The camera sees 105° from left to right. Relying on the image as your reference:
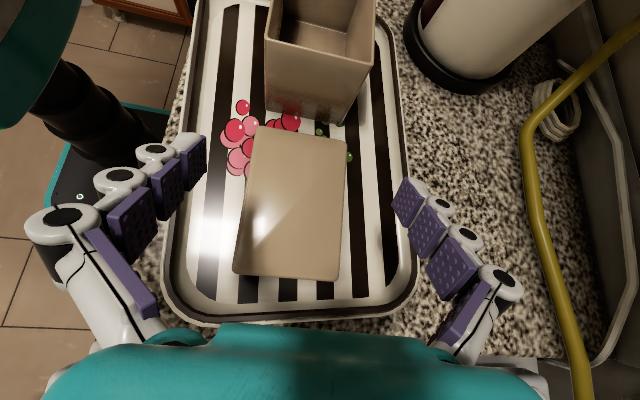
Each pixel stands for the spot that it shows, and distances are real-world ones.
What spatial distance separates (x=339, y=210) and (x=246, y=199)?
0.302 ft

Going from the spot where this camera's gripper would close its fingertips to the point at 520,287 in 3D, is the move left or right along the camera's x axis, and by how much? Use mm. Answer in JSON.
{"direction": "right", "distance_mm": 80}

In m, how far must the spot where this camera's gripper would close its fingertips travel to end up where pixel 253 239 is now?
0.11

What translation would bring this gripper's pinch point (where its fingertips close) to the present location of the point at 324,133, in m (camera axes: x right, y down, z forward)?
(0.012, -0.062, 0.142)

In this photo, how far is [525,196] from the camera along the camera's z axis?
32.7cm

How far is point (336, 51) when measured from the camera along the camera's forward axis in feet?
1.05

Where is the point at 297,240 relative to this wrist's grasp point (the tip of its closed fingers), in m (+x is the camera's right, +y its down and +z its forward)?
(-0.014, 0.055, 0.086)

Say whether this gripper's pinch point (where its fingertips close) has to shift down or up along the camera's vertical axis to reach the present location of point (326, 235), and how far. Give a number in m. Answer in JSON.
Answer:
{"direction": "down", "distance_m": 0.051}

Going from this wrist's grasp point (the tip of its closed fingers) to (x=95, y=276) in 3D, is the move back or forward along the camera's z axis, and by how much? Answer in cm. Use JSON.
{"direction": "back", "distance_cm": 8.9}

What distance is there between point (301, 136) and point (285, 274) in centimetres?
14.1

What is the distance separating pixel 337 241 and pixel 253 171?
108 millimetres

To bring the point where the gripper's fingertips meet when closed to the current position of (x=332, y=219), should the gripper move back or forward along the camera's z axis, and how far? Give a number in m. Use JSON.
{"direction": "forward", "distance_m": 0.098}

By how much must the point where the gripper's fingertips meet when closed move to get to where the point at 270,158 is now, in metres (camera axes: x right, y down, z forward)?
(-0.043, -0.026, 0.100)

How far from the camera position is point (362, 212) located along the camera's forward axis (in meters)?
0.28

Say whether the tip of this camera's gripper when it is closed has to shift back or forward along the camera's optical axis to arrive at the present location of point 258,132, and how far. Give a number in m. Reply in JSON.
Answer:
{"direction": "forward", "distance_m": 0.104}

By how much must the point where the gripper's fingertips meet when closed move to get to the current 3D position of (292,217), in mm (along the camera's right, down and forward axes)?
(-20, 33, 90)

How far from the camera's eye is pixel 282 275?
0.736 feet

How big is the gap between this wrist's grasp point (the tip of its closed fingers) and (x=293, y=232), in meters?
0.10

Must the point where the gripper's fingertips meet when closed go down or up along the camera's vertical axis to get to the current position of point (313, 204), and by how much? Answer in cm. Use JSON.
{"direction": "down", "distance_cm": 2.1}

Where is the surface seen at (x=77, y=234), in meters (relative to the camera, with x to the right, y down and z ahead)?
(-0.065, 0.009, 0.066)
